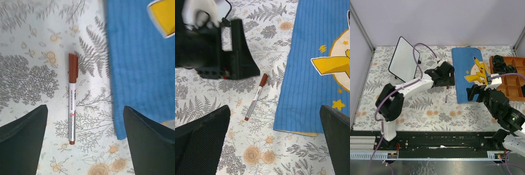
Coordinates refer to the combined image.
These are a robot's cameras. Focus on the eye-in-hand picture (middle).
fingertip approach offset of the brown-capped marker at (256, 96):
18cm
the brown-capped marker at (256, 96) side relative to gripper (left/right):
left
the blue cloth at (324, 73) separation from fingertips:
30cm
